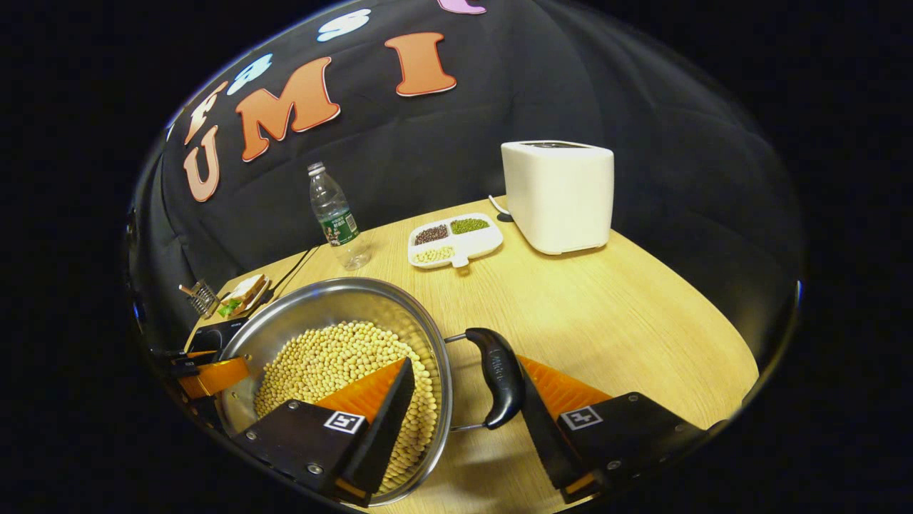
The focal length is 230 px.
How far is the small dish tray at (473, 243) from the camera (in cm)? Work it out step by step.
Real span ≈ 16.3 cm
Opposite edges: (407, 253), (499, 231)
Span in the image = √((499 − 407)² + (253 − 231)²) = 95 px
Distance = focal length × real span / span in the image = 230 × 16.3 / 95 = 39.5 cm
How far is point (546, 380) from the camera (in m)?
0.10
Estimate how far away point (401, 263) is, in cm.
39.7
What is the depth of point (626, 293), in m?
0.21
